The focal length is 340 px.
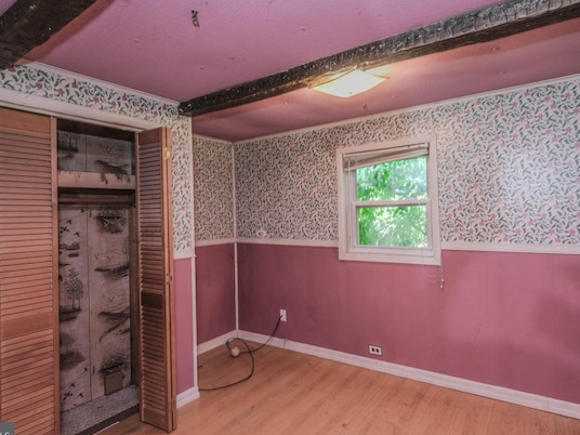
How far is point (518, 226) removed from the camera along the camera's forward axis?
2.44m

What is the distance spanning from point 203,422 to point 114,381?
83 centimetres

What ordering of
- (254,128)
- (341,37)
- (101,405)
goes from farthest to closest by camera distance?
(254,128) → (101,405) → (341,37)

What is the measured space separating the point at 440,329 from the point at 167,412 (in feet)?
7.00

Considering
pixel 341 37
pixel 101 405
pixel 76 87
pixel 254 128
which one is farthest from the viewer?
pixel 254 128

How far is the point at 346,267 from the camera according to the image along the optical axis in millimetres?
3215

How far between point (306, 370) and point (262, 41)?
2.69 metres

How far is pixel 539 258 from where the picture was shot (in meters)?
2.39

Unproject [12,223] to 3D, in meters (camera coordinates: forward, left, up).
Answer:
(1.76, 1.46, -0.03)

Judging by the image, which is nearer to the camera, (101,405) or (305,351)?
(101,405)

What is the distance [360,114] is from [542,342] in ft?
7.24

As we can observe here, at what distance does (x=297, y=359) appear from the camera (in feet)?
10.9

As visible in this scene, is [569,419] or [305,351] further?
[305,351]

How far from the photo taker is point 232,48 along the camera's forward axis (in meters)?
1.74

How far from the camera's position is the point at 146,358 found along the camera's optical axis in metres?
2.32

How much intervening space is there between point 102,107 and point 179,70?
601 mm

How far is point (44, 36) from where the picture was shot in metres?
1.41

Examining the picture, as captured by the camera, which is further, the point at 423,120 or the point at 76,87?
the point at 423,120

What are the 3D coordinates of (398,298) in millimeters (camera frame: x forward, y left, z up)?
(2931, -937, -694)

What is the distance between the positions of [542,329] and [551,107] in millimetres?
1538

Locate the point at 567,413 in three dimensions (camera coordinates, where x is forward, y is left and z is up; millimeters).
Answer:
(2315, -1875, -1327)

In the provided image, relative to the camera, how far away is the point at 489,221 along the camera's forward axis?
254 centimetres

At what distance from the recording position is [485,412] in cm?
238
